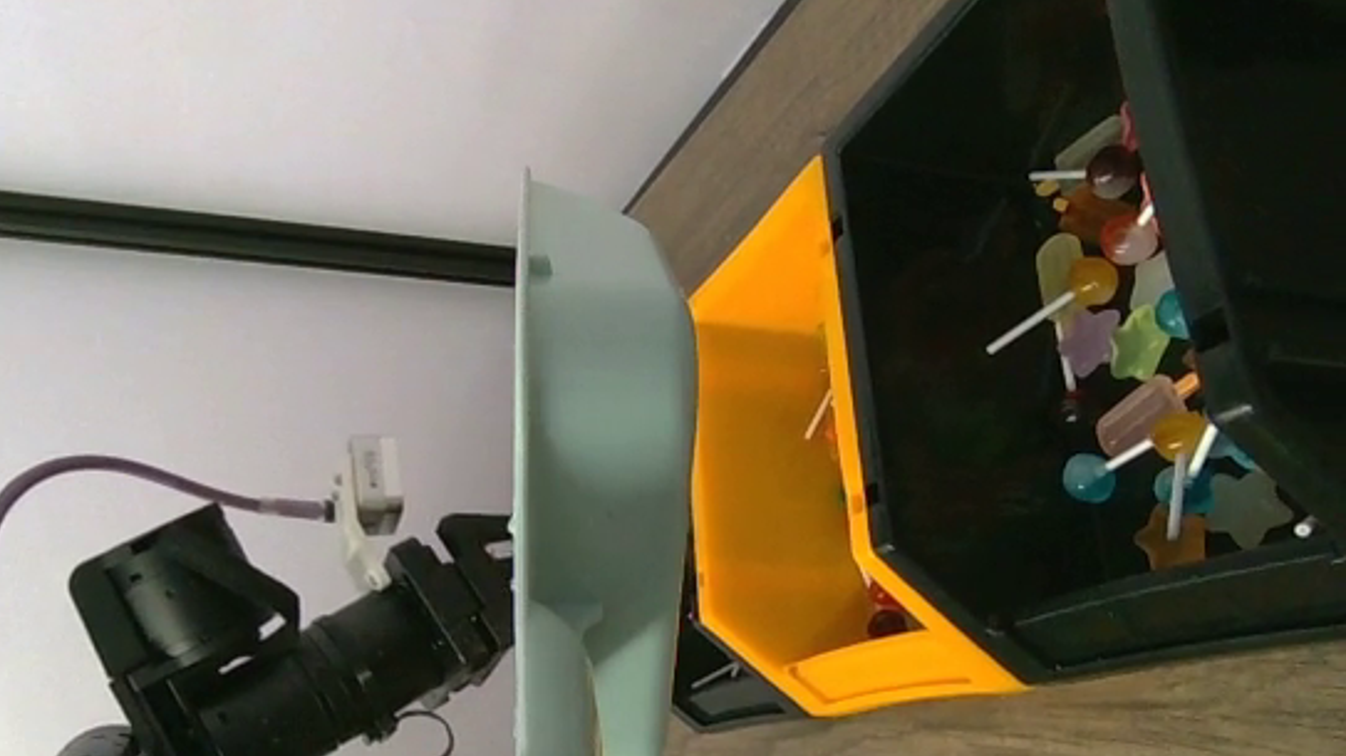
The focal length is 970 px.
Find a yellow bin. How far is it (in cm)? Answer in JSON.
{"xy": [784, 549], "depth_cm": 39.2}
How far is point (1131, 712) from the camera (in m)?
0.29
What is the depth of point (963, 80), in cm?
28.0
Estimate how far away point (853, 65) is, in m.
0.45
